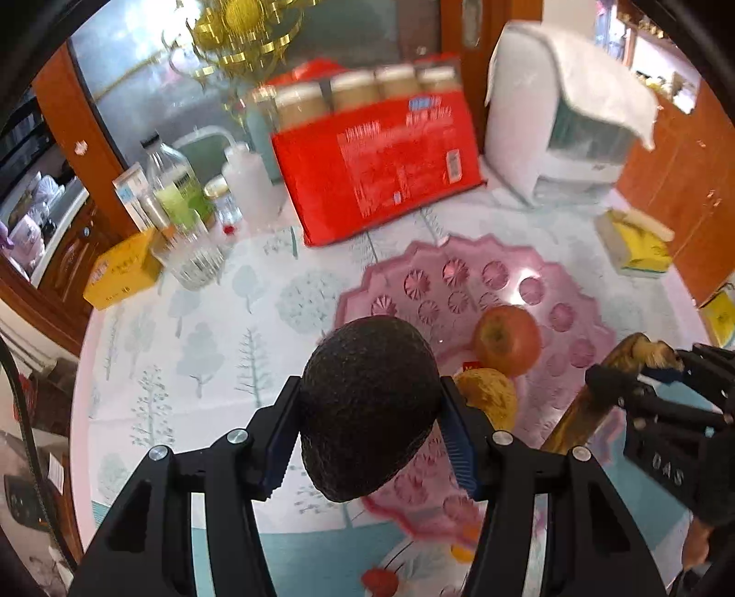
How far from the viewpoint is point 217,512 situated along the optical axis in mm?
45

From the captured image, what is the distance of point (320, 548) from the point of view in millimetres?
188

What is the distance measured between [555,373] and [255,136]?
56.3cm

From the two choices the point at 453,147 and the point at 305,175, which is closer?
the point at 305,175

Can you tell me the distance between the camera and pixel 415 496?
0.562 feet

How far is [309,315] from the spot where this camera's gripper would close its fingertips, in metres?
0.195

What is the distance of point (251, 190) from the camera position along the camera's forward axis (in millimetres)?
349

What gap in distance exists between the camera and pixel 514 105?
0.280 meters

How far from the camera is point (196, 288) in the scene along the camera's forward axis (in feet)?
1.138

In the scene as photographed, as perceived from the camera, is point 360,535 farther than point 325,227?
No

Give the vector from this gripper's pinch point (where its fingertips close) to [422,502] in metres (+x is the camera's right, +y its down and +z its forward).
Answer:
(0.042, 0.103, 0.038)

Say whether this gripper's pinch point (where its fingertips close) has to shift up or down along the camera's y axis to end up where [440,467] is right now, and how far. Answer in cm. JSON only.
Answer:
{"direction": "down", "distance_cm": 9.4}

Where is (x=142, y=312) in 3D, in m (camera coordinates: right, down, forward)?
(-0.350, 0.001, 0.342)

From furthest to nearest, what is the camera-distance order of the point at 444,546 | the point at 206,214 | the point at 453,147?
the point at 206,214 > the point at 453,147 > the point at 444,546

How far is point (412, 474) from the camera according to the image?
0.627ft

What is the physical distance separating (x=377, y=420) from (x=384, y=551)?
0.661 feet

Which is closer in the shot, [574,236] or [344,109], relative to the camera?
[344,109]

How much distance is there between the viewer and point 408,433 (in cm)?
9.3

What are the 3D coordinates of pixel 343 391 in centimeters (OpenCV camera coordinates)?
(-0.8, 2.7, 9.3)

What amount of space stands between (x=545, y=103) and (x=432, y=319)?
0.312 m

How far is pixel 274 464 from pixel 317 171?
29.1 centimetres

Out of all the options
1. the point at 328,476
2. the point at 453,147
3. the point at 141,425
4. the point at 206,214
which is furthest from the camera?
the point at 206,214

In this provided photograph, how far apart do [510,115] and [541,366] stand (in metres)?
0.348

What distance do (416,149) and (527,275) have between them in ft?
0.660

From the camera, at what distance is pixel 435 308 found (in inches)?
10.90

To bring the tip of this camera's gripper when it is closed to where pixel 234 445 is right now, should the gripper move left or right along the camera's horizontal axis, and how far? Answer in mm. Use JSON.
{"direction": "left", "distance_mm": 38}

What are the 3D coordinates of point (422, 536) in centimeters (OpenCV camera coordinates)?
(3.7, 14.6, 13.8)
